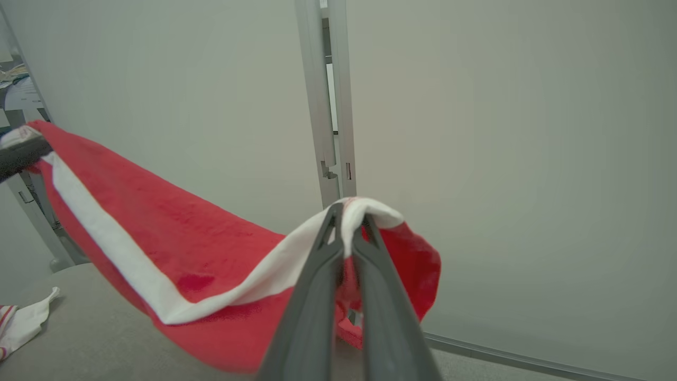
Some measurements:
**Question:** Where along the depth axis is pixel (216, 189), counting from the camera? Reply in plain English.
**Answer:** Pixel (216, 189) sits about 63.5 centimeters away.

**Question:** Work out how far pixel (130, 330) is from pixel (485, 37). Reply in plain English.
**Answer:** About 63.8 centimeters.

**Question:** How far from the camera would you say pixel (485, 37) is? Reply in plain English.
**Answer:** Approximately 35.5 centimeters.

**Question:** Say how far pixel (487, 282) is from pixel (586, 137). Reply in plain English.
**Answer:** 29.7 centimeters

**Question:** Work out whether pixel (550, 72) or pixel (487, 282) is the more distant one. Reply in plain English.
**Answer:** Pixel (487, 282).

